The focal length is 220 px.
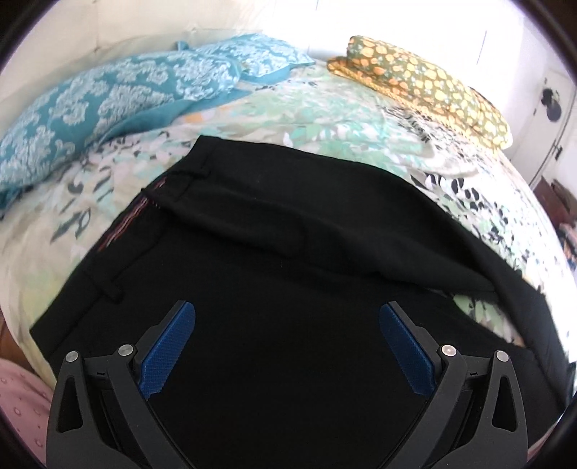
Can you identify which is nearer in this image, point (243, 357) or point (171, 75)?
point (243, 357)

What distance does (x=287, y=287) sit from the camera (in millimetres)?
162

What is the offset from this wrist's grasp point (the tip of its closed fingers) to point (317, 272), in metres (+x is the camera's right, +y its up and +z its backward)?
(0.025, 0.008, -0.043)

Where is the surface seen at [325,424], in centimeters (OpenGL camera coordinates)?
(2.5, -11.8, -10.4)

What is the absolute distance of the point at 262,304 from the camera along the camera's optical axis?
0.152 metres

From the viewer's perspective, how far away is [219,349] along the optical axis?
128mm

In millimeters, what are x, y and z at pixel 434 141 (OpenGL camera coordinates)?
(453, 297, -521)

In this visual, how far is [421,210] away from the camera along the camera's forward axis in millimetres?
248

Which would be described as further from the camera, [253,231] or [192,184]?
[192,184]

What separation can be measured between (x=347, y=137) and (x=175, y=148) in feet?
1.043

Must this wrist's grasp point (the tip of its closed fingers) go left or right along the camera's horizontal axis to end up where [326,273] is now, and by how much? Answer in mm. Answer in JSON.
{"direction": "right", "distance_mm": 33}

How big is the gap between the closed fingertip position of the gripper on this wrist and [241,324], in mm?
39

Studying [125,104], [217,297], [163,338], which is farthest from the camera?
[125,104]

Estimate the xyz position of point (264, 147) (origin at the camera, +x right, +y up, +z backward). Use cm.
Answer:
(-3.0, 13.3, -30.5)

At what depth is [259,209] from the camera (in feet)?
0.633

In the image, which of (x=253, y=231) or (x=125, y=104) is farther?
(x=125, y=104)

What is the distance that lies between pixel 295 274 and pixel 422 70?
3.404 feet

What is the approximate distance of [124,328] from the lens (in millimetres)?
120

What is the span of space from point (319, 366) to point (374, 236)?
0.129 m

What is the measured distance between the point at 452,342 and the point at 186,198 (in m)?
0.291

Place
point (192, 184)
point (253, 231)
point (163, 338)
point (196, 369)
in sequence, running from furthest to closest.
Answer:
point (192, 184), point (253, 231), point (196, 369), point (163, 338)

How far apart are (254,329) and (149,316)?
78 millimetres

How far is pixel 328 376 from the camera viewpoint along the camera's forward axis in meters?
0.125

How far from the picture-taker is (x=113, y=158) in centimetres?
26.6

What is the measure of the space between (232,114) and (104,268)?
0.377m

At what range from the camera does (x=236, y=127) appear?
0.358 meters

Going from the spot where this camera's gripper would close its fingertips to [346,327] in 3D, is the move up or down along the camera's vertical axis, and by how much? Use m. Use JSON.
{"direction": "down", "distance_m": 0.030}
